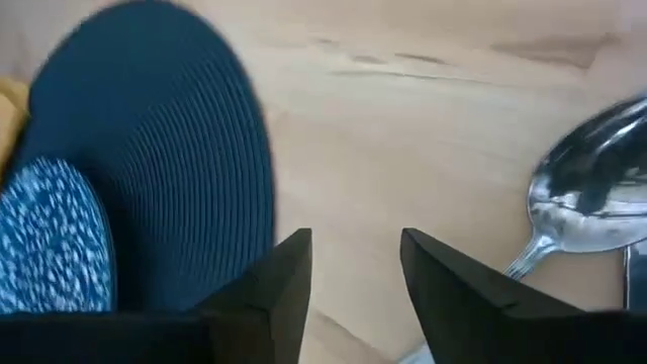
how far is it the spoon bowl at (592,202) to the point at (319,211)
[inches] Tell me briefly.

4.5 inches

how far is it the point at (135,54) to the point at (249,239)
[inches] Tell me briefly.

7.8 inches

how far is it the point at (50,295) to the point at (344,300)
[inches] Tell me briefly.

10.3 inches

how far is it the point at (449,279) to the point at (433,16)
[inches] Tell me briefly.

5.4 inches

